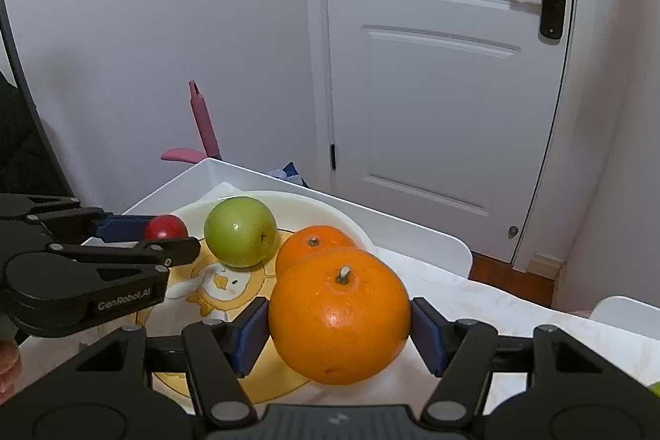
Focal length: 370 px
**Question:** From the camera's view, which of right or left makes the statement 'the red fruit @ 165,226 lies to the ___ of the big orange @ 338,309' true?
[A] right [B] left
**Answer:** B

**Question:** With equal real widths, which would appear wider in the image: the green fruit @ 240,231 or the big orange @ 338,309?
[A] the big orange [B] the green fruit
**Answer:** A

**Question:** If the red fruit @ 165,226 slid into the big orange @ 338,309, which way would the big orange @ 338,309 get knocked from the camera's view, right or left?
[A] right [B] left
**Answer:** A

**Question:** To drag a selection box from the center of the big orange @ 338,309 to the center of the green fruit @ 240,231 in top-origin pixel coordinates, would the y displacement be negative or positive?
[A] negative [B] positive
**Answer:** A

